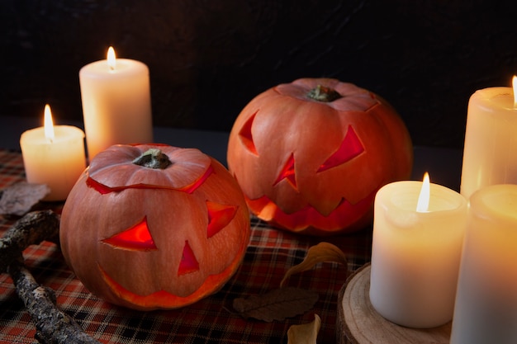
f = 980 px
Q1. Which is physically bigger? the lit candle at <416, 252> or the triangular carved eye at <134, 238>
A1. It's the lit candle.

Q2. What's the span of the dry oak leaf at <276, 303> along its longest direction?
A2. I'd say 3.5 inches.

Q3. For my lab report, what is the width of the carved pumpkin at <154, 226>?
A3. About 7.7 inches.

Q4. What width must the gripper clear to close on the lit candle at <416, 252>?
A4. 3.2 inches or so.

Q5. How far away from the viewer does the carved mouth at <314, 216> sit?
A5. Its depth is about 47.0 inches.

